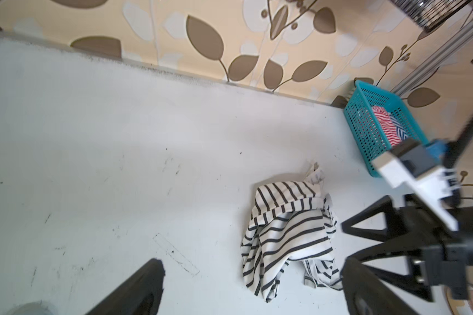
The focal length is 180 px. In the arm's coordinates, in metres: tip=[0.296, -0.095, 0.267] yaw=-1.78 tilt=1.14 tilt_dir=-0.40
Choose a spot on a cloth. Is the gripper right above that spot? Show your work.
Cloth: pixel (291, 229)
Going straight down, the gripper lands at: (189, 298)
Gap right in the picture ≈ 0.141 m
Gap up in the picture ≈ 0.087 m
Picture right, in the arm's axes = (cos(yaw), sin(yaw)) = (cos(-1.78), sin(-1.78)) = (-0.208, -0.978)
Picture up, in the arm's axes = (-sin(yaw), cos(yaw)) = (0.978, -0.208)
Move = gap right × picture right + gap up × picture up = 0.141 × (-0.208, -0.978) + 0.087 × (0.978, -0.208) = (0.056, -0.156) m
Goal = tip + move = (0.296, -0.095) + (0.056, -0.156) = (0.352, -0.251) m
Distance to move = √(0.056² + (-0.156)²) = 0.166 m
Lined up (within 0.02 m)? 0.166 ≥ 0.02, so no
